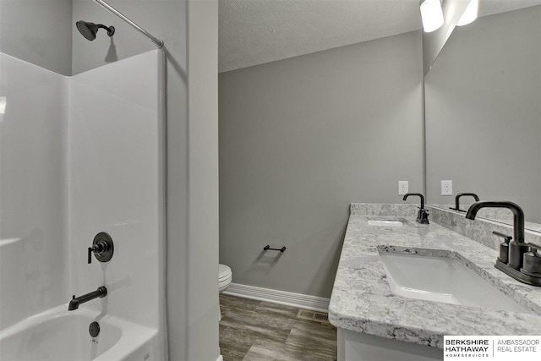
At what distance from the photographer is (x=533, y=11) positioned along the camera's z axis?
77cm

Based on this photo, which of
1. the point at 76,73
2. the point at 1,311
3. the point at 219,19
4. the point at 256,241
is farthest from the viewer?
the point at 256,241

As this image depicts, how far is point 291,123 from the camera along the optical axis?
230cm

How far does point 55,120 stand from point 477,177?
7.49ft

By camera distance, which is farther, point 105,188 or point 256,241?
point 256,241

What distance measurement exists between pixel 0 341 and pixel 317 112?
245 centimetres

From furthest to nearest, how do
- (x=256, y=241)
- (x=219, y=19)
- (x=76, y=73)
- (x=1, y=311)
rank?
1. (x=256, y=241)
2. (x=219, y=19)
3. (x=76, y=73)
4. (x=1, y=311)

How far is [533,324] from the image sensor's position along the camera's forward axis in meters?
0.44

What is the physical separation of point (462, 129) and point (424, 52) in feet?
3.23

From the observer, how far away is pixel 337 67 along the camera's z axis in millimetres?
2164

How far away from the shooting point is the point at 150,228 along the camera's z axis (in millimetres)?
1051

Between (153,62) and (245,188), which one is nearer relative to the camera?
(153,62)

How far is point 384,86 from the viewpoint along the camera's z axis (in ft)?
6.61

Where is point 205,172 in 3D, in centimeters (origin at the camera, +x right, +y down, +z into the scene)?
(-33, -4, 117)

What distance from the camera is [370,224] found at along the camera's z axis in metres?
1.56

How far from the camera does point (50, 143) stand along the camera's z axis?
1.26m

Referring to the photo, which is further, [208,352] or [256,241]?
[256,241]

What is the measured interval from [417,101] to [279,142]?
4.11 feet

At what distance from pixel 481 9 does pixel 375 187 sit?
129cm

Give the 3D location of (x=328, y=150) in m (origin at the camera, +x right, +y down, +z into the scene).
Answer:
(0.55, -0.29, 2.18)

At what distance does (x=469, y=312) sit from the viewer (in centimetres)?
49

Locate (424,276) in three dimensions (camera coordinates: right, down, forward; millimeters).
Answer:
(641, 400, 948)

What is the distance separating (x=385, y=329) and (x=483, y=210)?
1.06 m
